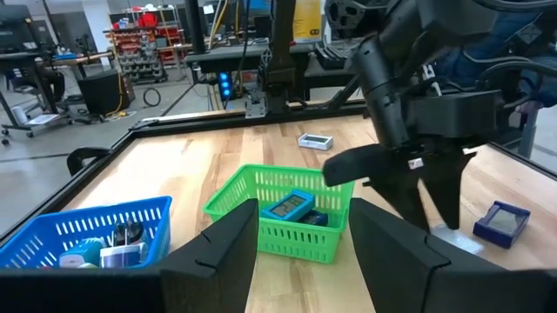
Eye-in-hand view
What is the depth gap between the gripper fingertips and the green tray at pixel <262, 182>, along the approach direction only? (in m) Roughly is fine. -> Approx. 0.25 metres.
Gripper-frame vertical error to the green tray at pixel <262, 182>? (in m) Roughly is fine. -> Down by 0.10 metres.
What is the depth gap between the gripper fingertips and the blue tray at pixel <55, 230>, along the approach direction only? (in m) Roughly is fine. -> Approx. 0.17 metres.
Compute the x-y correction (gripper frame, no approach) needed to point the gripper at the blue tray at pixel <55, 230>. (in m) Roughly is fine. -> Left by 0.27 metres; down by 0.13 metres.
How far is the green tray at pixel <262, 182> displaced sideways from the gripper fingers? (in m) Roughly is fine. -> Left by 0.04 metres.
